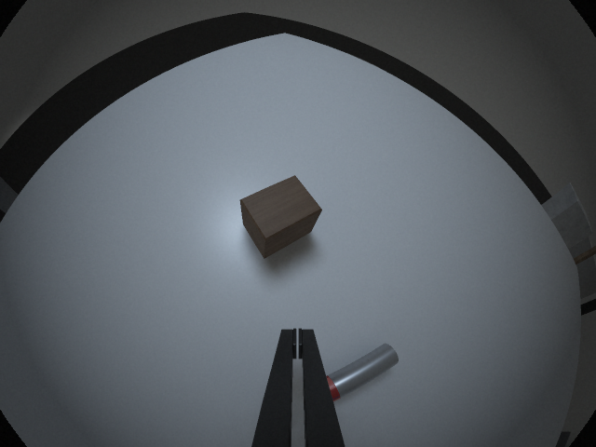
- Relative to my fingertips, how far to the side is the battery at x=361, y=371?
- 1.8 in right
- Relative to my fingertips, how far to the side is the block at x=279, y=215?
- 0.5 in left
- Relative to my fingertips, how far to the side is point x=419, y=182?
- 6.2 in right
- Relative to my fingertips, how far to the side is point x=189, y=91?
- 6.6 in left
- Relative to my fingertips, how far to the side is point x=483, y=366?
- 8.5 in right
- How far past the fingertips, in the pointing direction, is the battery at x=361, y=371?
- 0.5 in
